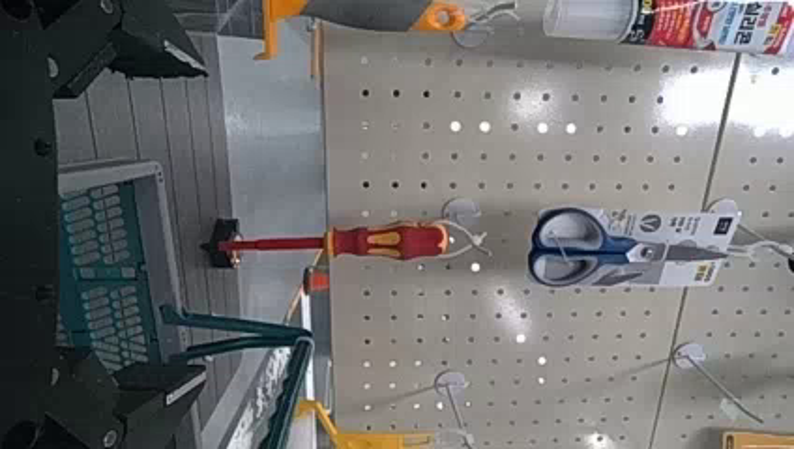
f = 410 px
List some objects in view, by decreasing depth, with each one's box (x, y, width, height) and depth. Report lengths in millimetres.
metal pegboard hook: [674, 342, 90, 83]; 475 mm
metal pegboard hook: [434, 370, 40, 79]; 468 mm
blue scissors: [528, 208, 200, 78]; 340 mm
teal plastic basket: [60, 181, 101, 189]; 330 mm

